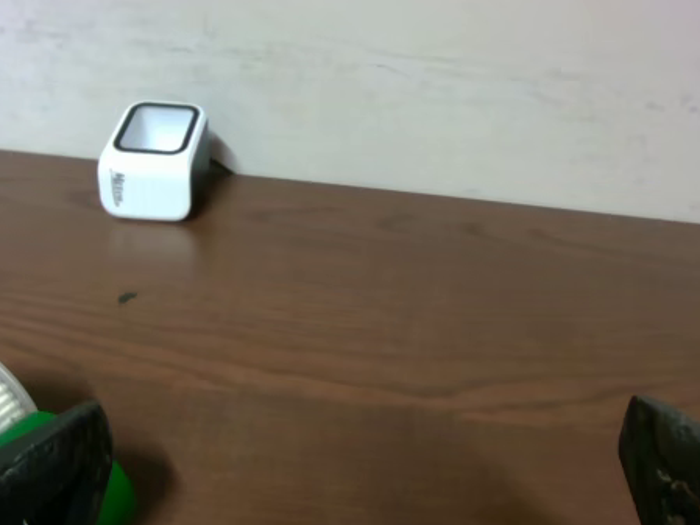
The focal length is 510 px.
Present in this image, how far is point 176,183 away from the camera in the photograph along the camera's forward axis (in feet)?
1.58

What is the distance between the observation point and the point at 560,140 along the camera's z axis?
1.864 feet

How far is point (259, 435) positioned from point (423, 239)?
28.5cm

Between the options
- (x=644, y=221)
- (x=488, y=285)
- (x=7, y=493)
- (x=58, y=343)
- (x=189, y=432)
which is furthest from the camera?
(x=644, y=221)

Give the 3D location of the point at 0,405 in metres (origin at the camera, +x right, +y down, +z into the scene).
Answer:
(-0.158, 0.065, 0.229)

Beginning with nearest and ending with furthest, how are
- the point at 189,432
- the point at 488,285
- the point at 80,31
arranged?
the point at 189,432 < the point at 488,285 < the point at 80,31

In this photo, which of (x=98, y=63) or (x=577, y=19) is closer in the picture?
(x=577, y=19)

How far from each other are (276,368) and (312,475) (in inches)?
3.40

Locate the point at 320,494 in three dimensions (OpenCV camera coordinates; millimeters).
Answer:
(-15, 122, 266)

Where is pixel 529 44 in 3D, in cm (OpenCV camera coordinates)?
(18.6, -22.7, 51.9)

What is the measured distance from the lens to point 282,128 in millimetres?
591

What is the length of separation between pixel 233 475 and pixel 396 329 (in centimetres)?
16.6

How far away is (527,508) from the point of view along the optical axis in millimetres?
267

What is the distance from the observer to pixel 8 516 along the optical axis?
0.07m

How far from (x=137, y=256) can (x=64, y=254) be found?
0.06 m

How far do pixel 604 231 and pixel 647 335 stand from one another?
192mm

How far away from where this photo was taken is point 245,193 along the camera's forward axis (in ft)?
1.90

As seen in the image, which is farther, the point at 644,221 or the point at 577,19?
the point at 644,221

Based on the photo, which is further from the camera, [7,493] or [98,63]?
[98,63]

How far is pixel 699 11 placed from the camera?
0.49m

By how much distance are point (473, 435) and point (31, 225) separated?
0.44 meters

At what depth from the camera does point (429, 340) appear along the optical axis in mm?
381

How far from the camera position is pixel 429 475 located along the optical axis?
27.9 cm
